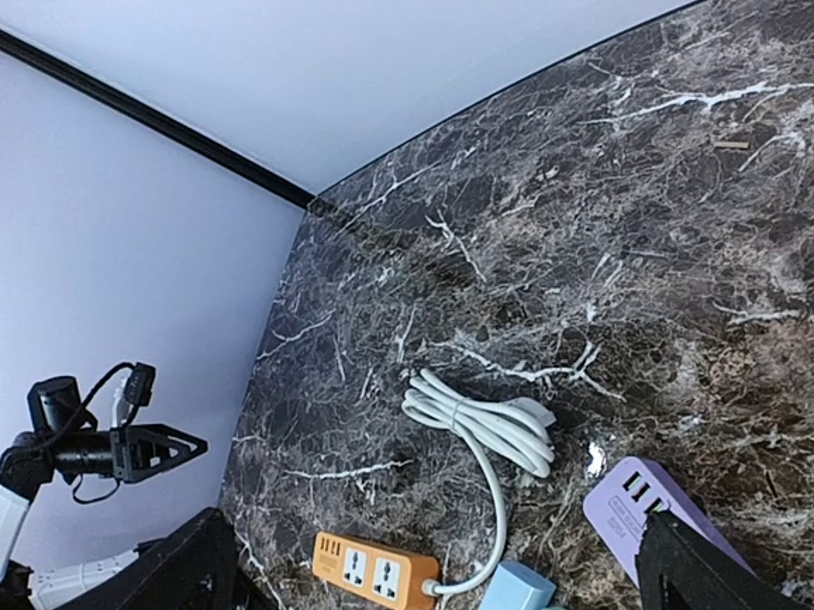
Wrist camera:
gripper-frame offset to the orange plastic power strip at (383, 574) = 5 centimeters to the left; 28 centimeters down; 17 centimeters forward.
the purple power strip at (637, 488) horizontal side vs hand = Right.
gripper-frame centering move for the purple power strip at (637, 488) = 11 centimeters to the right; 12 centimeters down.
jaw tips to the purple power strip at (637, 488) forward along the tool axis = 12 centimeters.
